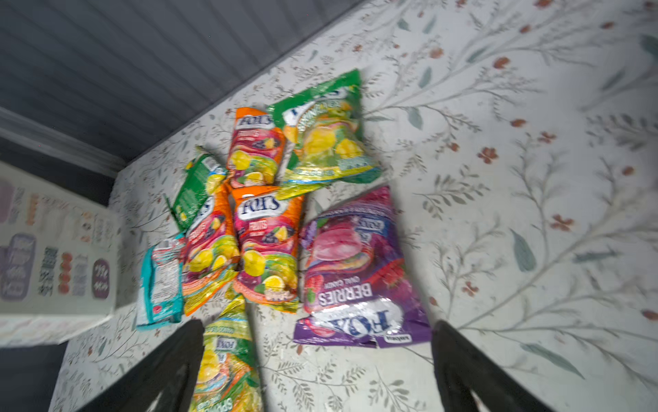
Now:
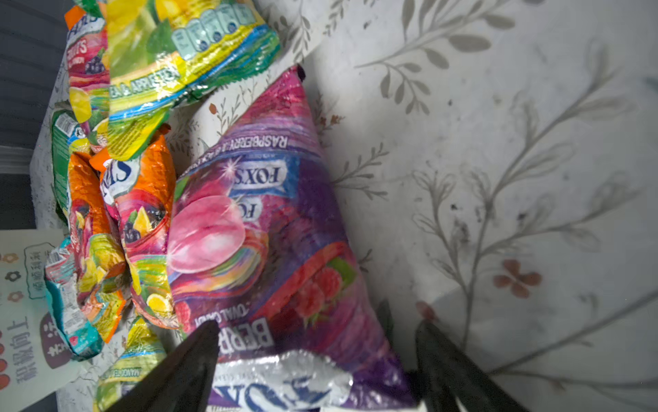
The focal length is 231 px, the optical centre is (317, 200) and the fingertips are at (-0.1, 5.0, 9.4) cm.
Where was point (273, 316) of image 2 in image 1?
[373, 282]
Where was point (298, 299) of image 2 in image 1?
[385, 276]
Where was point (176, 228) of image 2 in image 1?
[320, 239]
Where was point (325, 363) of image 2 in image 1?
[394, 304]
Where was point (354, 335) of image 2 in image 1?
[407, 295]
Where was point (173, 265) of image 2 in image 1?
[317, 256]
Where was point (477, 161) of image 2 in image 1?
[458, 242]
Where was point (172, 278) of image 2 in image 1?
[315, 262]
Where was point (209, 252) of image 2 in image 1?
[341, 252]
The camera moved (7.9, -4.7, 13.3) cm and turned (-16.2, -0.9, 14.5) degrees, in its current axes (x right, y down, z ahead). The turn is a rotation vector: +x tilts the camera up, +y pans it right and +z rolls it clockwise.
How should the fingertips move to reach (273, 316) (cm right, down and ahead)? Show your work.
In image 1: (373, 282)
Lens distortion: small
Corrected for the turn = (373, 282) rotated by (16.2, 0.9, -14.5) degrees = (384, 198)
Disparity in y = 198 − 316 = -118 px
Pixels from centre = 198 − 200 = -2 px
Depth = (focal length × move down − pixels from centre × move ahead) ÷ disparity = (231 × (-4.7) − (-2) × 13.3) ÷ (-118) = (-1085.7 − (-26.6)) ÷ (-118) = -1059.1 ÷ (-118) = 9.0 cm
Right of the camera ≈ -1.7 cm
Down from the camera ≈ 4.2 cm
Offset = (right, down, depth) − fingertips = (-1.7, 4.2, 9.0) − (-0.1, 5.0, 9.4) = (-1.6, -0.8, -0.4) cm
Between the fingers? yes
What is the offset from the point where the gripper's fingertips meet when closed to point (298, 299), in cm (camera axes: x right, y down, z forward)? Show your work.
In image 1: (385, 276)
Lens distortion: small
Corrected for the turn = (385, 276) rotated by (16.2, 0.9, -14.5) degrees = (394, 190)
Disparity in y = 190 − 299 = -109 px
Pixels from centre = 190 − 200 = -10 px
Depth = (focal length × move down − pixels from centre × move ahead) ÷ disparity = (231 × (-4.7) − (-10) × 13.3) ÷ (-109) = (-1085.7 − (-133)) ÷ (-109) = -952.7 ÷ (-109) = 8.7 cm
Right of the camera ≈ -0.7 cm
Down from the camera ≈ 3.5 cm
Offset = (right, down, depth) − fingertips = (-0.7, 3.5, 8.7) − (-0.1, 5.0, 9.4) = (-0.6, -1.5, -0.7) cm
Between the fingers? maybe
